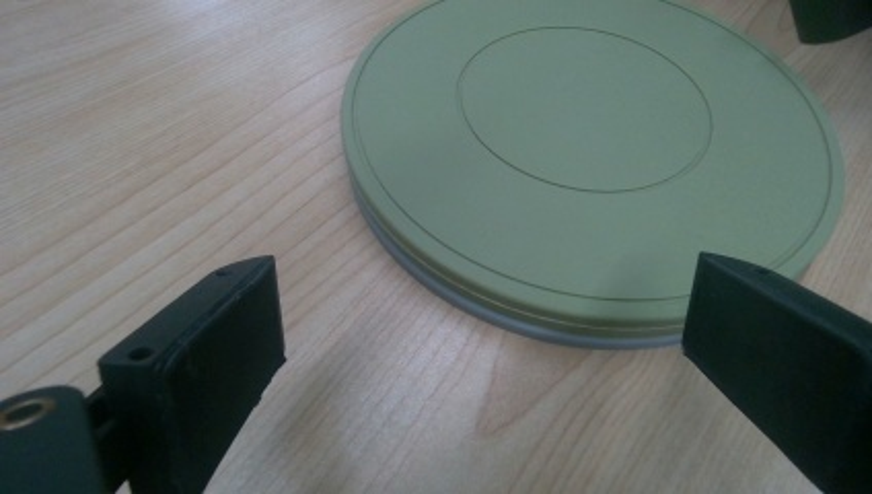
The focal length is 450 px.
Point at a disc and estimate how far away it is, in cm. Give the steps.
Pixel: (597, 155)
Opposite edges: (350, 173), (842, 173)
Size in pixels = 842 - 350 = 492 px
Real size ≈ 14.7 cm
Depth = focal length * real size / size in pixels = 450 * 14.7 / 492 = 13.4 cm
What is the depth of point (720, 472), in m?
0.103
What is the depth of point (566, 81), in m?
0.153
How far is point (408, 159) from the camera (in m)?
0.135
